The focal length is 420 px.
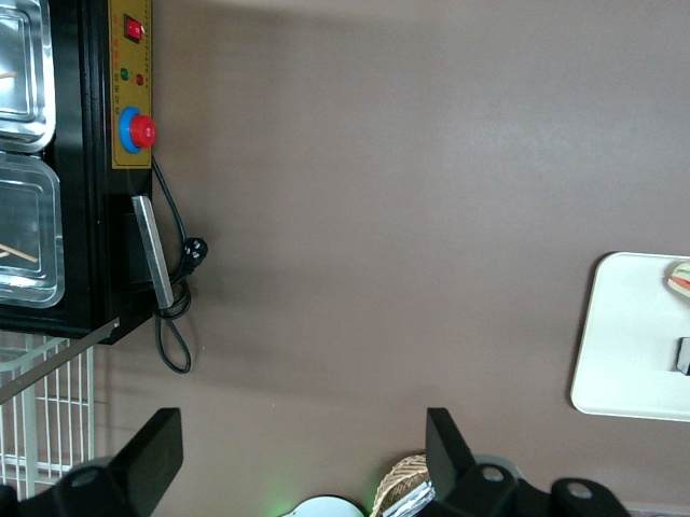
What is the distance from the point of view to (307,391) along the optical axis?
2.132 feet

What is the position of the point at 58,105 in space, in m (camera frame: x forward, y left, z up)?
(0.440, 0.306, 0.169)

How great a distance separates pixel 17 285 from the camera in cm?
49.3

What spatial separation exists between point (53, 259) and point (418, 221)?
0.453 m

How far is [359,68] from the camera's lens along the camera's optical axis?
0.544 meters

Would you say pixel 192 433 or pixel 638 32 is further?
pixel 192 433

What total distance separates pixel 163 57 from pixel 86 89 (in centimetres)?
14.5

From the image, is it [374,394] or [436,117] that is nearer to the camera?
[436,117]

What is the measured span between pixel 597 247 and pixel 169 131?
0.611 m

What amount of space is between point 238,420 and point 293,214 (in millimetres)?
345

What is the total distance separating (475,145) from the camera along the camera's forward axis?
556mm

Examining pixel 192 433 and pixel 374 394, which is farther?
pixel 192 433

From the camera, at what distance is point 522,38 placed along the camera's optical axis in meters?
0.525

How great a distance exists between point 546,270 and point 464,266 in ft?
0.377

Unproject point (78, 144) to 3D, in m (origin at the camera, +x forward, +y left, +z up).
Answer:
(0.449, 0.291, 0.129)

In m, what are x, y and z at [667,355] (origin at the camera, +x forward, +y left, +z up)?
(0.604, -0.465, -0.134)

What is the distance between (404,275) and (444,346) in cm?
12.4

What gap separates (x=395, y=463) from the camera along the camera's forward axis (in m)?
0.662

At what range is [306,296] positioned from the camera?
616 millimetres

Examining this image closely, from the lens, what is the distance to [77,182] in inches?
18.00

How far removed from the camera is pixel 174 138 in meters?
0.573
